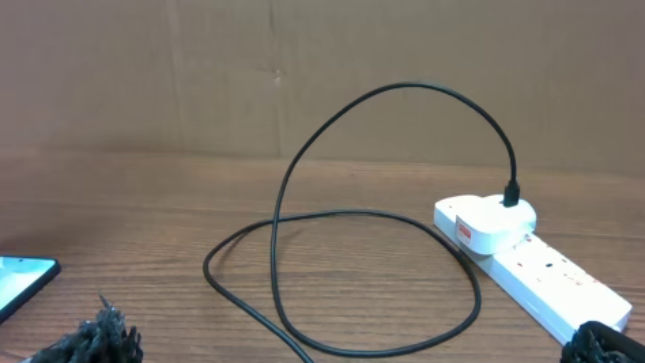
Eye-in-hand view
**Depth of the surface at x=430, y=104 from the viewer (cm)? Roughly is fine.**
58 centimeters

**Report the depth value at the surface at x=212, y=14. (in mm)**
581 millimeters

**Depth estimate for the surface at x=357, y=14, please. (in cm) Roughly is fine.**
55 centimeters

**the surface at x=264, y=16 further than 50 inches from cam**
Nope

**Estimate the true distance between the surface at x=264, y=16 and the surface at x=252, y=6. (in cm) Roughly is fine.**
2 centimeters

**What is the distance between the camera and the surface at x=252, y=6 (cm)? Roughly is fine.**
57 centimeters

